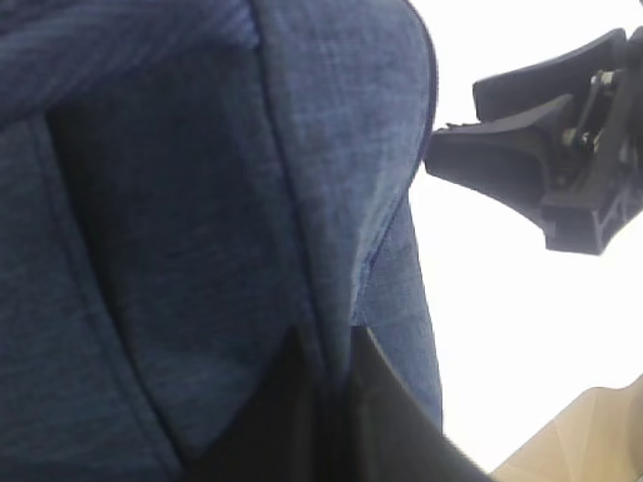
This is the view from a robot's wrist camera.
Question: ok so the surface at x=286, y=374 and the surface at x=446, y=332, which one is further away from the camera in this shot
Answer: The surface at x=446, y=332.

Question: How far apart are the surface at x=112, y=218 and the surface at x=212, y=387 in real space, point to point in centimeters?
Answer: About 3.5 cm.

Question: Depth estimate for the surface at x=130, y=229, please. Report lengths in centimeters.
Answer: About 10.4 cm.

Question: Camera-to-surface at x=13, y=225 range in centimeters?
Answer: About 9.9 cm.

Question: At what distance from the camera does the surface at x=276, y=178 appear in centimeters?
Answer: About 9.5 cm.

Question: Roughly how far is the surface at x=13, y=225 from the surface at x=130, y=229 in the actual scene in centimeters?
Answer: About 1.8 cm.

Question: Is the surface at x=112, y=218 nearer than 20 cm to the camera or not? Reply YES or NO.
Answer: YES.

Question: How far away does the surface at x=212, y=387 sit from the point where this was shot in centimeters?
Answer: About 11.1 cm.

